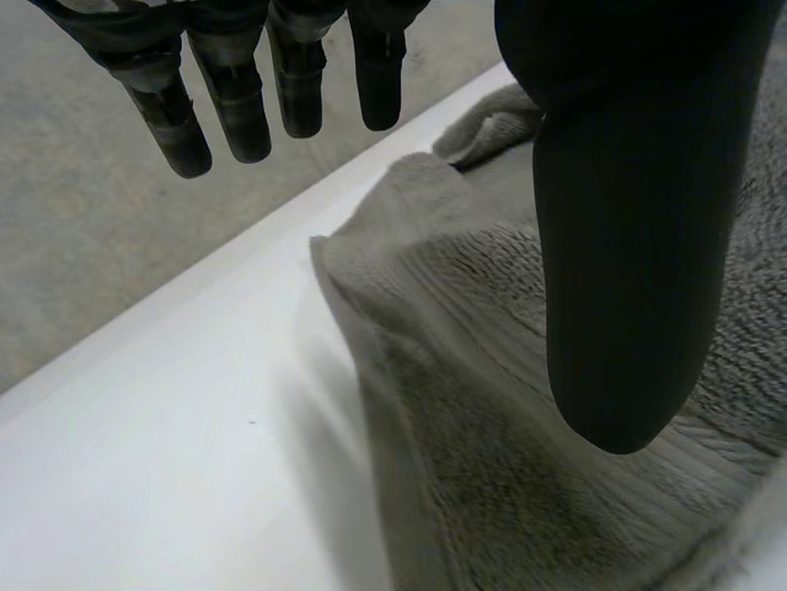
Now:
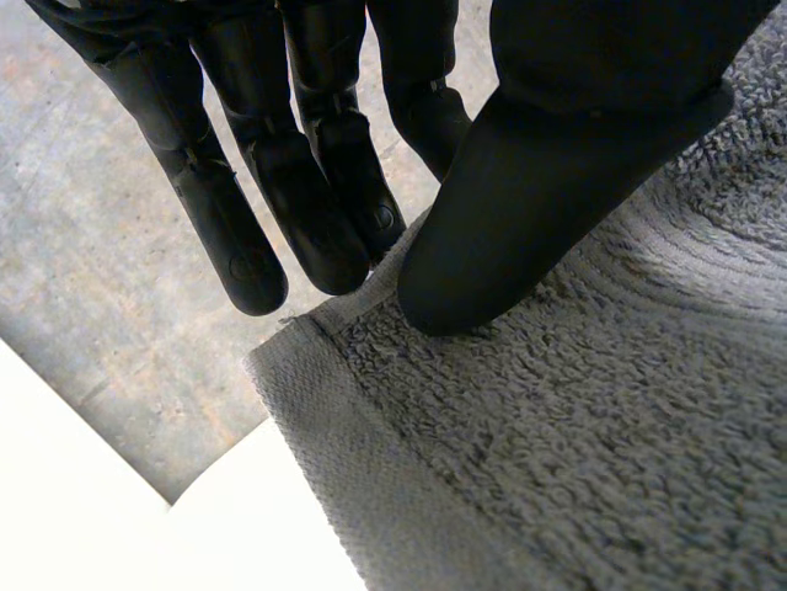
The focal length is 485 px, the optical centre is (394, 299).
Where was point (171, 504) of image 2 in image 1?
out of view
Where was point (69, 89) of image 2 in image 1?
out of view
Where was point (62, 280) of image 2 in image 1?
out of view
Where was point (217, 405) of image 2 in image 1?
[14, 341]
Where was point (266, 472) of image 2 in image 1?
[52, 394]
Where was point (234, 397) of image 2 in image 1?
[31, 334]
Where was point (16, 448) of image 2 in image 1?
out of view
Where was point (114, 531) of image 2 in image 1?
out of view
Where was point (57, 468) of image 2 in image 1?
out of view
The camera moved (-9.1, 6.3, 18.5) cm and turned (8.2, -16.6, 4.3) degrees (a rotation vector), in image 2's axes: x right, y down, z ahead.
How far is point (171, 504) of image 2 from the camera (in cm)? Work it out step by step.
Match in image 1: out of view, so can't triangulate
Estimated depth ≈ 49.6 cm
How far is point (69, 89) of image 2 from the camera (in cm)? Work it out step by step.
Match in image 1: out of view, so can't triangulate
Estimated depth ≈ 45.2 cm
